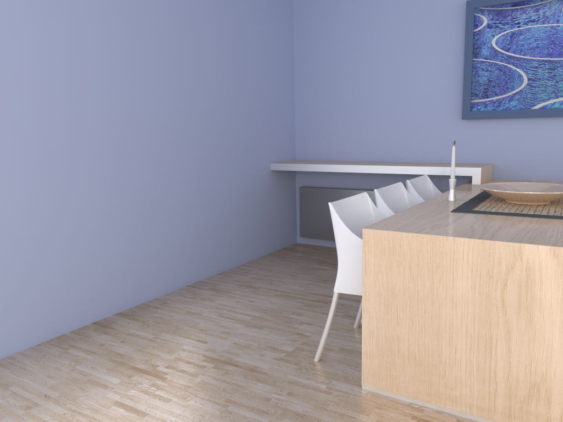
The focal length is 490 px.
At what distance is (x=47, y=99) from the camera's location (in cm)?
262

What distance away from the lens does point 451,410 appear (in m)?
1.94

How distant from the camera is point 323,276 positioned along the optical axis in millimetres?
3823

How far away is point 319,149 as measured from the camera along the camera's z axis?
4.70 metres

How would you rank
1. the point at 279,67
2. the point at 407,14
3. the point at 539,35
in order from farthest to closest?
1. the point at 279,67
2. the point at 407,14
3. the point at 539,35

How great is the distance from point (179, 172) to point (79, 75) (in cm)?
97

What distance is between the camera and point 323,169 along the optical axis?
4.20 metres

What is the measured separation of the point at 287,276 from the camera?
384 centimetres

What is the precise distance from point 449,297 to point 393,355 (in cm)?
36

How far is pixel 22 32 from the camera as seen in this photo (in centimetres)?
248

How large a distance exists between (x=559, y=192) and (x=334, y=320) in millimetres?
1392

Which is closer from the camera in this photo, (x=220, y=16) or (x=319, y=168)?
(x=220, y=16)

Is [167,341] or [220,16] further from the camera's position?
[220,16]

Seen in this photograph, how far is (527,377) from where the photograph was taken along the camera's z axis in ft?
5.79

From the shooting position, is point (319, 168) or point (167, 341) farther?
point (319, 168)

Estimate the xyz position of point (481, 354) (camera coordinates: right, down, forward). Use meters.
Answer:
(0.76, 0.54, 1.84)

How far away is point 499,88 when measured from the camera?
147 inches

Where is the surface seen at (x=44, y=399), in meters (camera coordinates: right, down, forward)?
(-1.02, 0.82, 2.10)

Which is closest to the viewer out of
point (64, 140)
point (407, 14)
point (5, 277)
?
point (5, 277)

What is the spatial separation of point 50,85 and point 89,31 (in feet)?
1.39

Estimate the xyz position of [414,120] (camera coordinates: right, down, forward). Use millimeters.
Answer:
(1141, -774, 4173)

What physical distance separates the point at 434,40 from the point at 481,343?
292cm

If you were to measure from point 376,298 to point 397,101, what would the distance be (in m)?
2.62
